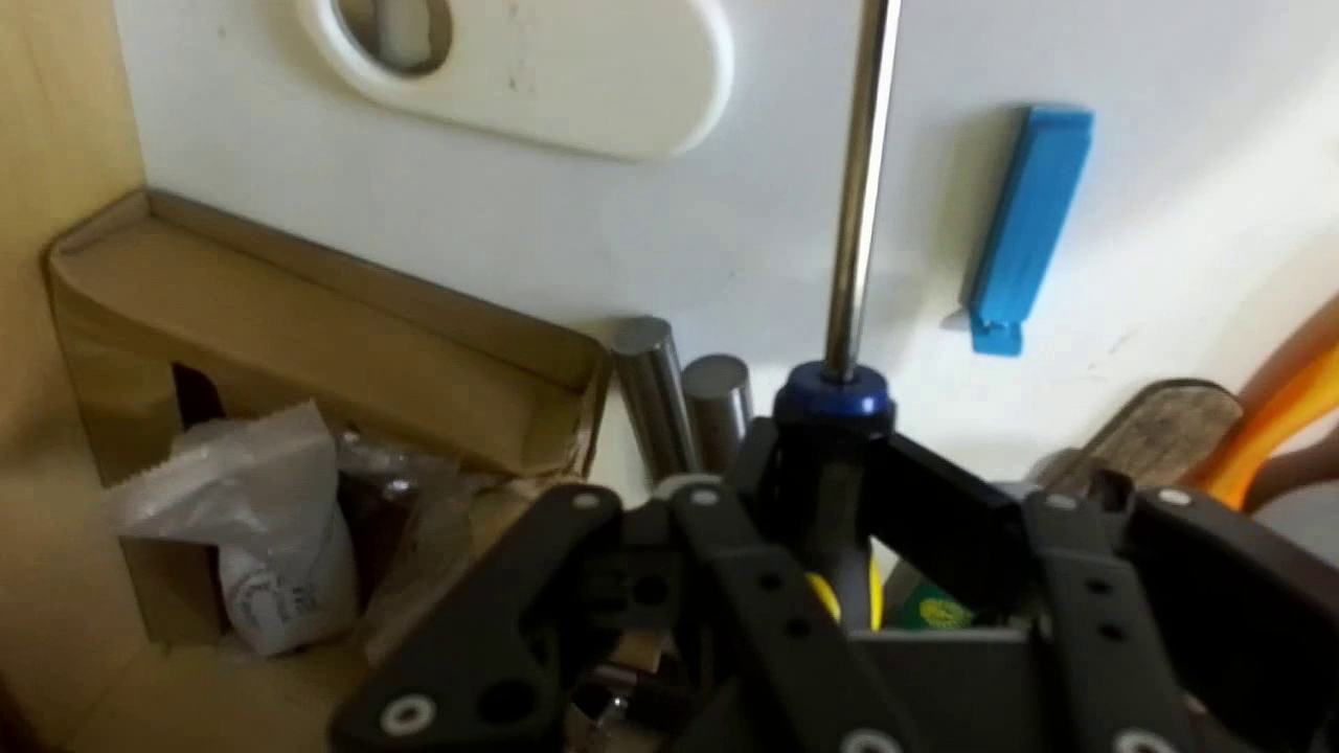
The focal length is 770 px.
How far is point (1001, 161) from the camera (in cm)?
17.9
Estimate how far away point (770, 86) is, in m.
0.177
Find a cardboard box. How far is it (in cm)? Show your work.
Pixel: (197, 291)
Edges: (60, 338), (588, 338)
Size in the image = 588 - 60 = 528 px
Actual size ≈ 14.9 cm
Depth = focal length × actual size / size in the image = 770 × 14.9 / 528 = 21.7 cm
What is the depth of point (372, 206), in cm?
21.9
